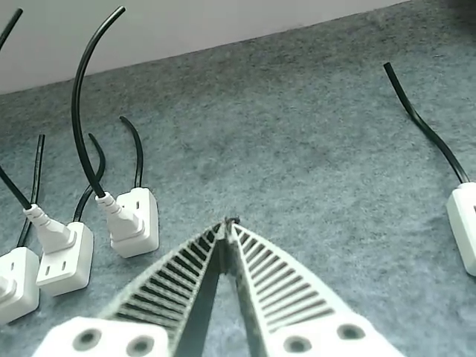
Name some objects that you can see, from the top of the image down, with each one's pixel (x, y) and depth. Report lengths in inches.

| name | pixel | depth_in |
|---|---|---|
| white power plug | [461, 204] | 7.7 |
| white power plug | [132, 219] | 9.0 |
| white power plug | [65, 267] | 9.1 |
| white power socket | [67, 270] | 9.0 |
| white power socket | [19, 294] | 8.9 |
| white power socket | [83, 337] | 2.9 |

